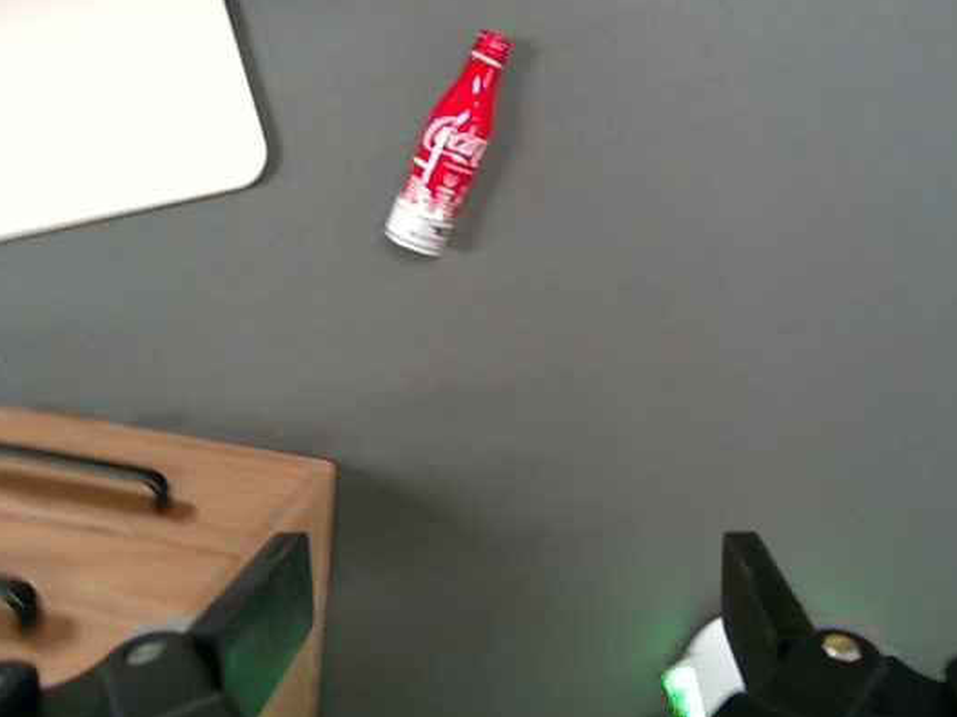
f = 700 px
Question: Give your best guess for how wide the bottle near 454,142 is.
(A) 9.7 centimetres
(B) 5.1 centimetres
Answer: (B)

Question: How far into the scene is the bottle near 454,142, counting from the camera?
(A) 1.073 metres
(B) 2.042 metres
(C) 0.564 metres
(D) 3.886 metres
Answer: (C)

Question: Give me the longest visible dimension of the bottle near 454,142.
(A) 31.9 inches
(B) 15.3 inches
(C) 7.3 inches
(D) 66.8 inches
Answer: (C)

